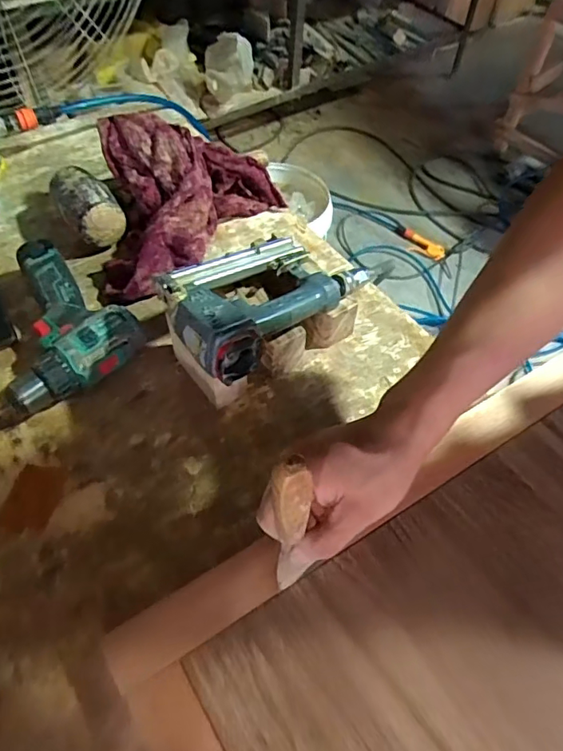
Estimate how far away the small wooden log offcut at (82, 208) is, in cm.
67.9
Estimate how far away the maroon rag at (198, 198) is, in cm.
65.3
